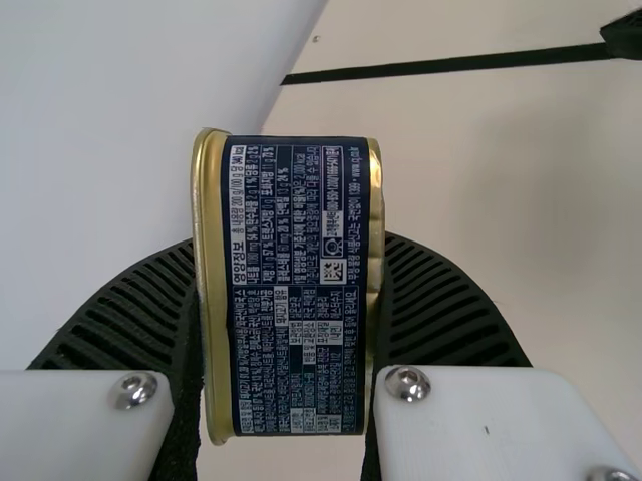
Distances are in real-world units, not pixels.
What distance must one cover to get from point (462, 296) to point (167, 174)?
1.763 feet

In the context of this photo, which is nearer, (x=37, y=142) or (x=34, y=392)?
(x=34, y=392)

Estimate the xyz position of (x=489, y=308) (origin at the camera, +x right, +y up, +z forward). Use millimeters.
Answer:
(40, -18, 93)

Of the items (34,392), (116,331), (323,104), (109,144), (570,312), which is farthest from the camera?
(323,104)

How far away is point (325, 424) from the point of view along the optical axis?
0.108 metres

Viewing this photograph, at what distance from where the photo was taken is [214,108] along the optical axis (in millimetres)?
601

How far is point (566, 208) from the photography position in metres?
0.358

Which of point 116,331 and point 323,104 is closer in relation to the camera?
point 116,331

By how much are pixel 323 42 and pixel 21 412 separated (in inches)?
26.38

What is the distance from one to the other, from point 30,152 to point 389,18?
1.677ft

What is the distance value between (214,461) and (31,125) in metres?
0.413

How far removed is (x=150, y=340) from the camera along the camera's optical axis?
8.5 centimetres

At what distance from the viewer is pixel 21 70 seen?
0.411m

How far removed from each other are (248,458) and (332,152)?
1.265ft

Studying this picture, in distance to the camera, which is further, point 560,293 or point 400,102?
point 400,102

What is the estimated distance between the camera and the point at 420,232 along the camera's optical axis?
0.412 m

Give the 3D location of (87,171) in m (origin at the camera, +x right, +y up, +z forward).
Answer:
(-0.290, 0.077, 0.481)

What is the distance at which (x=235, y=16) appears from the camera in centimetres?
60.6

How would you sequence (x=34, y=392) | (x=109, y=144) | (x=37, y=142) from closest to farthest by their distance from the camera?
1. (x=34, y=392)
2. (x=37, y=142)
3. (x=109, y=144)

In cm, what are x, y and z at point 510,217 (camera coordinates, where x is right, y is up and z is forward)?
(18.3, 1.6, 37.7)

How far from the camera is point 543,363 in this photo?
0.314 meters

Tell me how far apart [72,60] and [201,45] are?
18.1cm

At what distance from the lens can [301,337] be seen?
0.102 meters
